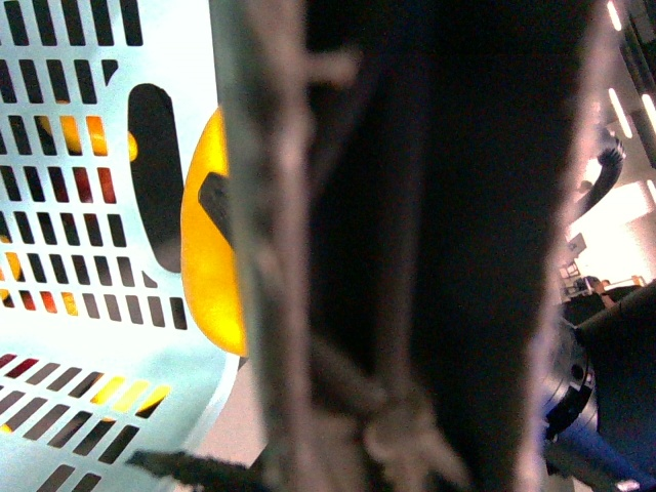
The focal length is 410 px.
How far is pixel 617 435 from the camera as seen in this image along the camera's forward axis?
0.153 m

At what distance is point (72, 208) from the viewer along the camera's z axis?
9.40 inches

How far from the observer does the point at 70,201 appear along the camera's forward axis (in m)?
0.238

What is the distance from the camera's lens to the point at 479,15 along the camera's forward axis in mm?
73

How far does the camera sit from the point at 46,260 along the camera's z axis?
0.254 metres

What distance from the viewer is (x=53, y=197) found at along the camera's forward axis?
0.238 m

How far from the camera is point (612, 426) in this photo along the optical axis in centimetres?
15.3

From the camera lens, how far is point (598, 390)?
15.7 cm
